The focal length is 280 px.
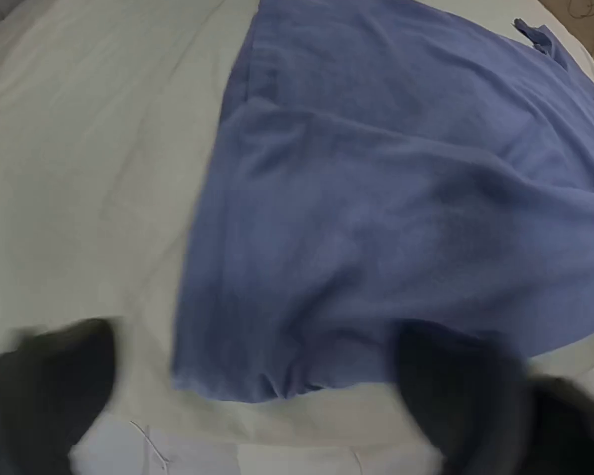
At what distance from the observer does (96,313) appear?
0.124 m

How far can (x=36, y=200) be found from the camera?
135 mm

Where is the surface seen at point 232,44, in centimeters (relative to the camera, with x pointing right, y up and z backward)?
(-5.0, 15.9, -19.2)

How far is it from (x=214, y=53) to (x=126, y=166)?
120 millimetres

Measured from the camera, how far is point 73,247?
0.432ft

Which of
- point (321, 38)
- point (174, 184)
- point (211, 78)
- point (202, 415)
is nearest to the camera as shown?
point (202, 415)

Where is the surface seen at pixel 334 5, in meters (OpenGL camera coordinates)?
(0.047, 0.230, -0.220)

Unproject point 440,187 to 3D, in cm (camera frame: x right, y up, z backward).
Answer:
(8.8, 2.7, -15.8)

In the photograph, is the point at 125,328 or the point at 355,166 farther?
the point at 355,166

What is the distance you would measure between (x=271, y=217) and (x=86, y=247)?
0.357 feet

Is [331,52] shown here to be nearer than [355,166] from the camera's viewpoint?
No

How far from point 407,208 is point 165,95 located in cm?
17.9

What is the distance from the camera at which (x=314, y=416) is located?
0.123m

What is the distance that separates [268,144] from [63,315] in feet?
0.520

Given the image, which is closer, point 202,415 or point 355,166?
point 202,415

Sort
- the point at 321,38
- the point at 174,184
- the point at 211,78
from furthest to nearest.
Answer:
the point at 321,38
the point at 211,78
the point at 174,184

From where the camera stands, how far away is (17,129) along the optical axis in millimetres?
149

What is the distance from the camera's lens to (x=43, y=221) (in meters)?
0.133

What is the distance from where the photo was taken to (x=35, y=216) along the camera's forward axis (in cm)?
13.3

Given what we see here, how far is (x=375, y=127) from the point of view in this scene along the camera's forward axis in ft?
0.557

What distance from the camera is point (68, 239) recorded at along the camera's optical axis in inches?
5.21

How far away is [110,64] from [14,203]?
0.147m

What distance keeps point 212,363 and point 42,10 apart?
569 millimetres
